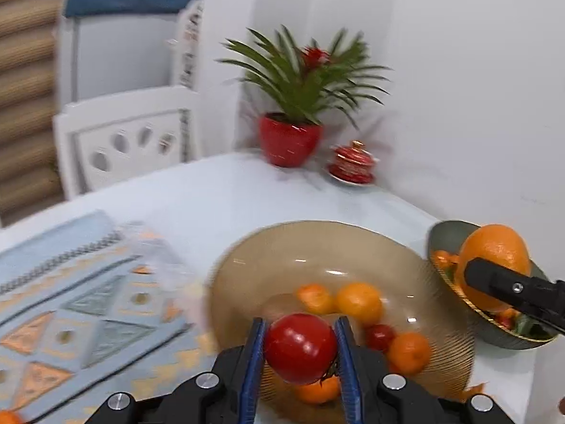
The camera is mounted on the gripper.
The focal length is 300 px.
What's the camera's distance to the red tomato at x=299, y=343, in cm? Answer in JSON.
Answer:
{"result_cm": 10.3}
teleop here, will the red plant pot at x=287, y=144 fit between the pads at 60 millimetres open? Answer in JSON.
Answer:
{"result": false}
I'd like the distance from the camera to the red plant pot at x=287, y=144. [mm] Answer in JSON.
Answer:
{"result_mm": 622}
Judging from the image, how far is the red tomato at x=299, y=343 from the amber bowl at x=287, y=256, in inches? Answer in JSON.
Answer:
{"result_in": 10.0}
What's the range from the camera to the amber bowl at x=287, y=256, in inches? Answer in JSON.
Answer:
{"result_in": 14.0}
